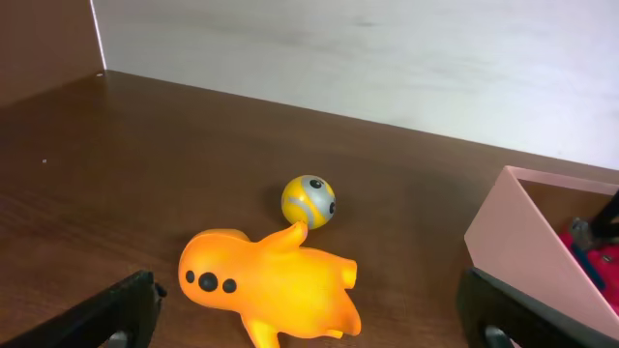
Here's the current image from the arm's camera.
* **fingers to the smooth orange animal forward along the approach axis:** 9 cm.
* **approach-axis distance from the fingertips to the ball:** 20 cm.
